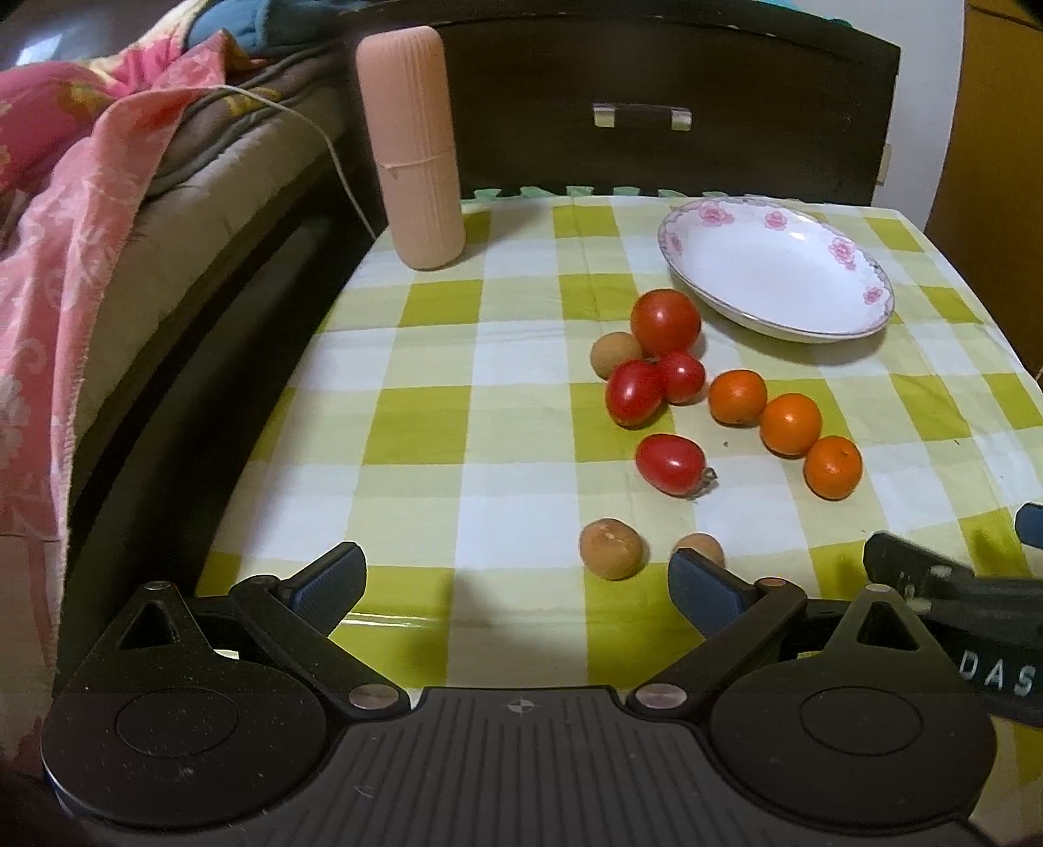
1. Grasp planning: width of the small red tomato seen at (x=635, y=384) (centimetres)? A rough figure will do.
3 centimetres
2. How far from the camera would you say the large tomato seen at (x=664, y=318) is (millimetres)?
262 millimetres
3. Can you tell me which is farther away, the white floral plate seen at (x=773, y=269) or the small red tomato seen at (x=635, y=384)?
the white floral plate
